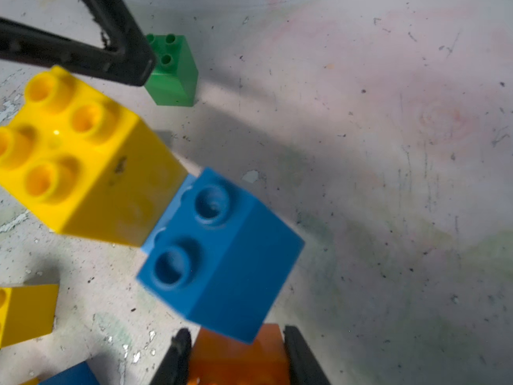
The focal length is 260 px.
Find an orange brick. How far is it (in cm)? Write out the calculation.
Location: (238, 374)
Edges: (188, 369), (289, 369)
Size in the image = 289 - 188 = 101 px
Physical size ≈ 2.8 cm
Depth = focal length × physical size / size in the image = 260 × 2.8 / 101 = 7.2 cm
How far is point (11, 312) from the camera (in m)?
0.16
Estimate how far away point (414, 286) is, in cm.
16.7
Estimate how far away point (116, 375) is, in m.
0.18
